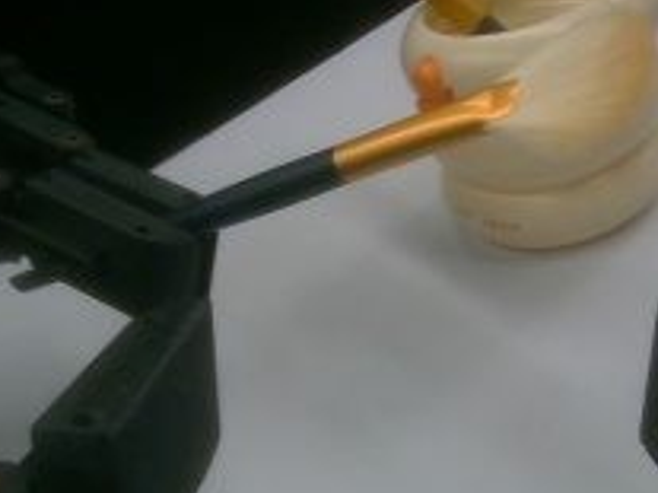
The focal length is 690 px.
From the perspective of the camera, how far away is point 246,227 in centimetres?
40.2

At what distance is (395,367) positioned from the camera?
279 mm

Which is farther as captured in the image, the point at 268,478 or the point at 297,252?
the point at 297,252

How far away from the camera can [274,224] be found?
1.290 ft

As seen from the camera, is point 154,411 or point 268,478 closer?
point 154,411

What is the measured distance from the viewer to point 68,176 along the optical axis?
16.4cm

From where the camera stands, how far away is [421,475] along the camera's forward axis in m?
0.23

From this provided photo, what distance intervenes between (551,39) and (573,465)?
144 millimetres

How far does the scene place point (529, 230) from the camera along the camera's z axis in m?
0.29

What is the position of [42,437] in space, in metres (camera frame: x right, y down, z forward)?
(-0.029, 0.020, 0.071)

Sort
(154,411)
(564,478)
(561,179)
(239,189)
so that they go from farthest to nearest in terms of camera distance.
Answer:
(561,179) > (564,478) > (239,189) > (154,411)

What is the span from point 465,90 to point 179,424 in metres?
0.20

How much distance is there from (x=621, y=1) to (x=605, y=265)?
10.1 cm

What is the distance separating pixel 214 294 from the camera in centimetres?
36.2

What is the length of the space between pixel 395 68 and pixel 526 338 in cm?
27.8

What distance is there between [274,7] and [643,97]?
1.489 ft

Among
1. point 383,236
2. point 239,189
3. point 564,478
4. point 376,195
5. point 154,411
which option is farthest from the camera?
point 376,195

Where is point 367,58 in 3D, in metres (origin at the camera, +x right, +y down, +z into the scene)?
(0.029, -0.138, 0.520)

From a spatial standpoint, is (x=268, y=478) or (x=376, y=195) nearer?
(x=268, y=478)

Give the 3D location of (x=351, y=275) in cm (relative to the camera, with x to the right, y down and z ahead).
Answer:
(1.1, 1.4, 33.4)

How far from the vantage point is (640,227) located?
289 millimetres

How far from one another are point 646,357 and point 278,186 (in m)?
0.16

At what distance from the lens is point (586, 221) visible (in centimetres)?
27.9
